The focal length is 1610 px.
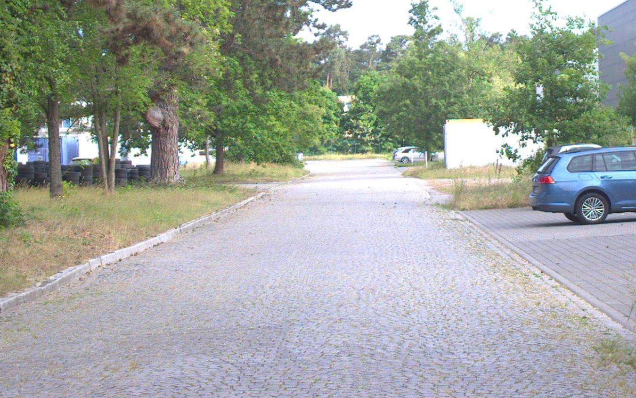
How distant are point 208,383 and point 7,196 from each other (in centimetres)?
1554

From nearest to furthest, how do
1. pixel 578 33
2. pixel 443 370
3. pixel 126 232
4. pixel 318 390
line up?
pixel 318 390 < pixel 443 370 < pixel 126 232 < pixel 578 33

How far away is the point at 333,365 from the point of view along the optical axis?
11.1 m

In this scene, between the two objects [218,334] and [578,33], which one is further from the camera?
[578,33]

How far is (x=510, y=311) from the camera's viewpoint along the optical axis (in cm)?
1515

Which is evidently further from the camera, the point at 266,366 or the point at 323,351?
the point at 323,351

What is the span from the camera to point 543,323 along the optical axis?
14.1 metres

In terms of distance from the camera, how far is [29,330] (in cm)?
1452

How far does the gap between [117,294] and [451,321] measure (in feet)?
16.8

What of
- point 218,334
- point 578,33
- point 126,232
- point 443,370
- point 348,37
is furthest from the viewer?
point 348,37

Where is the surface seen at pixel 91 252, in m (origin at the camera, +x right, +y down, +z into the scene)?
(-3.20, 0.75, 22.89)

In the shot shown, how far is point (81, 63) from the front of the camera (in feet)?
130

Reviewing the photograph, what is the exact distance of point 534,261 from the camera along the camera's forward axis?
74.0 ft

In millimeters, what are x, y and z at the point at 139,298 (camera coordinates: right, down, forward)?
(-1875, 1038, 17075)

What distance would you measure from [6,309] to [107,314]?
1347 millimetres

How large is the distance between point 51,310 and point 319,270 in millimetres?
4367

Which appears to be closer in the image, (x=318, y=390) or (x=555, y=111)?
(x=318, y=390)

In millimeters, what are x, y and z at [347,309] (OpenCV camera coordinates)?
(281, 1021, 15058)

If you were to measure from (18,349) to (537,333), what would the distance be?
4.24 m

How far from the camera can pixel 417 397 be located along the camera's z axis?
9568mm

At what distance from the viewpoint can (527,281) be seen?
18604 millimetres

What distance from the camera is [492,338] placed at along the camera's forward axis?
42.1 feet

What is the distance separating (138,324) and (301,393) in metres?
4.74
